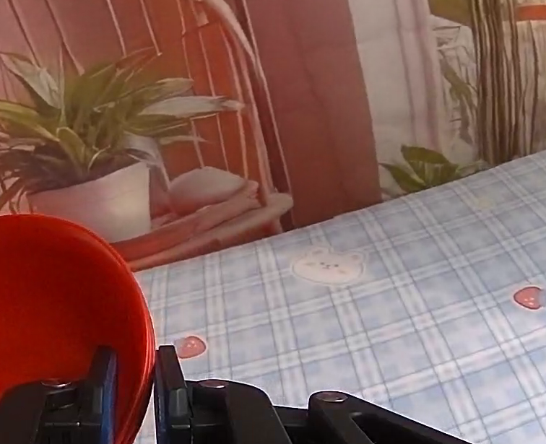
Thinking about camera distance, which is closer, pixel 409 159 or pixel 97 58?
pixel 97 58

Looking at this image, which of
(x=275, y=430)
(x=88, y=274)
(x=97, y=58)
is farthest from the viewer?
(x=97, y=58)

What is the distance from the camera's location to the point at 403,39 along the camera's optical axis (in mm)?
558

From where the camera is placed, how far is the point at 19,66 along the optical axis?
48.6cm

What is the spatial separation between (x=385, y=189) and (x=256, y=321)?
11.88 inches

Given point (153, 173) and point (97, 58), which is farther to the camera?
point (153, 173)

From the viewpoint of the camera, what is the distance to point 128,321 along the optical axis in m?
0.145

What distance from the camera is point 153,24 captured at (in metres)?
0.497

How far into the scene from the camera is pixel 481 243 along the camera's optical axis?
1.439 feet

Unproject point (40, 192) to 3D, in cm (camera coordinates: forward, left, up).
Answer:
(56.3, 25.8, 3.4)

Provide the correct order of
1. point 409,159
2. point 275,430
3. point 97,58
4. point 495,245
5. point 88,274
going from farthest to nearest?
1. point 409,159
2. point 97,58
3. point 495,245
4. point 88,274
5. point 275,430

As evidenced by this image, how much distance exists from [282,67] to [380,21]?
0.393 ft

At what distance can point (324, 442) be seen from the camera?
8.5 cm

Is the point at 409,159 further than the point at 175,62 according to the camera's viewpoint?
Yes

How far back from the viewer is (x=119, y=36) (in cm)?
49.4

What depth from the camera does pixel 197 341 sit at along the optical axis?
41.7 cm

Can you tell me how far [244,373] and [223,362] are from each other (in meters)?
0.022

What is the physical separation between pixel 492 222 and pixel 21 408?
0.446 m

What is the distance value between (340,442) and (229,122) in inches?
20.31

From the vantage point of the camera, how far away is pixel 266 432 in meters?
0.082

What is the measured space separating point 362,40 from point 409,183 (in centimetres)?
19.0

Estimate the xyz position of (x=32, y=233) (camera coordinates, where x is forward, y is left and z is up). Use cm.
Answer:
(16.2, 7.7, -0.4)

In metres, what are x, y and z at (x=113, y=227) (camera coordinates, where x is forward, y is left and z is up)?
(0.599, 0.181, -0.007)
